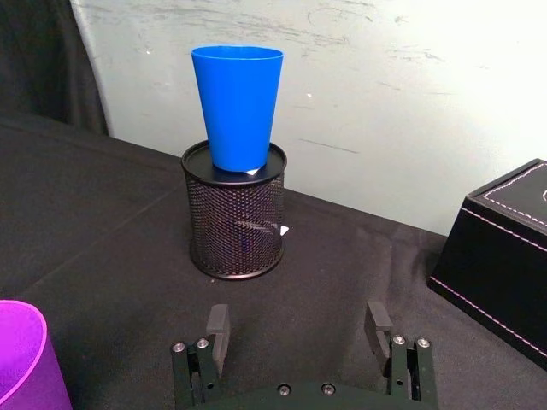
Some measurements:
Could you check which is nearer to the camera, the blue cup or the pen holder?
(A) the blue cup
(B) the pen holder
A
What does the blue cup measure across?
(A) 7.3 cm
(B) 5.1 cm
B
length the blue cup please
(A) 20.6 cm
(B) 9.6 cm
(C) 4.5 cm
B
